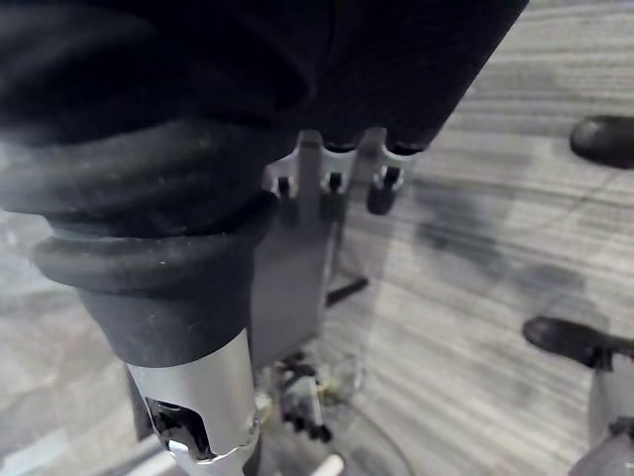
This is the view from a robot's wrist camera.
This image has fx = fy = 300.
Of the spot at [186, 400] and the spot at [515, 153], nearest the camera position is the spot at [186, 400].
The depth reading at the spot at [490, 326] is 62 centimetres.
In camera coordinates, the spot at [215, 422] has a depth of 9 centimetres.
